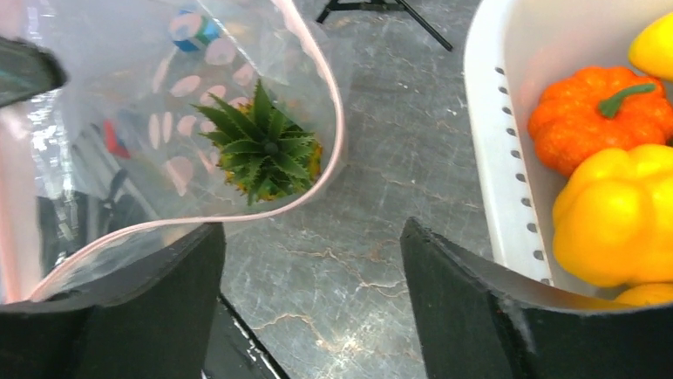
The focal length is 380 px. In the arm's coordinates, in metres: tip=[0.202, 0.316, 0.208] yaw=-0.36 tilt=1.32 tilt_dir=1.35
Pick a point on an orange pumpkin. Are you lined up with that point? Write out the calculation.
Orange pumpkin: at (602, 110)
Spot straight below the gripper: (424, 285)
Gap right in the image ≈ 0.138 m
Gap up in the image ≈ 0.094 m
Image right, in the arm's axes = (cos(yaw), sin(yaw)) = (cos(-0.36), sin(-0.36)) = (0.936, -0.352)
Image up, in the arm's axes = (-sin(yaw), cos(yaw)) = (0.352, 0.936)
Move = gap right × image right + gap up × image up = 0.138 × (0.936, -0.352) + 0.094 × (0.352, 0.936) = (0.162, 0.039) m
New position = tip + move = (0.202, 0.316) + (0.162, 0.039) = (0.364, 0.355) m
Length of the move = √(0.162² + 0.039²) = 0.167 m
Lined up (within 0.02 m)? 0.167 ≥ 0.02, so no
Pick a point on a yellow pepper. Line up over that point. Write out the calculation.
Yellow pepper: at (620, 210)
Spot straight below the gripper: (424, 285)
Gap right in the image ≈ 0.123 m
Gap up in the image ≈ 0.020 m
Image right, in the arm's axes = (cos(yaw), sin(yaw)) = (cos(-0.36), sin(-0.36)) = (0.936, -0.352)
Image up, in the arm's axes = (-sin(yaw), cos(yaw)) = (0.352, 0.936)
Move = gap right × image right + gap up × image up = 0.123 × (0.936, -0.352) + 0.020 × (0.352, 0.936) = (0.122, -0.025) m
New position = tip + move = (0.202, 0.316) + (0.122, -0.025) = (0.324, 0.291) m
Length of the move = √(0.122² + (-0.025)²) = 0.125 m
Lined up before moving (within 0.02 m)? 0.125 ≥ 0.02, so no
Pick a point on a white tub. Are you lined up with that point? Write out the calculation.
White tub: at (559, 21)
Spot straight below the gripper: (424, 285)
Gap right in the image ≈ 0.120 m
Gap up in the image ≈ 0.140 m
Image right, in the arm's axes = (cos(yaw), sin(yaw)) = (cos(-0.36), sin(-0.36)) = (0.936, -0.352)
Image up, in the arm's axes = (-sin(yaw), cos(yaw)) = (0.352, 0.936)
Move = gap right × image right + gap up × image up = 0.120 × (0.936, -0.352) + 0.140 × (0.352, 0.936) = (0.162, 0.089) m
New position = tip + move = (0.202, 0.316) + (0.162, 0.089) = (0.364, 0.405) m
Length of the move = √(0.162² + 0.089²) = 0.185 m
Lined up (within 0.02 m)? 0.185 ≥ 0.02, so no
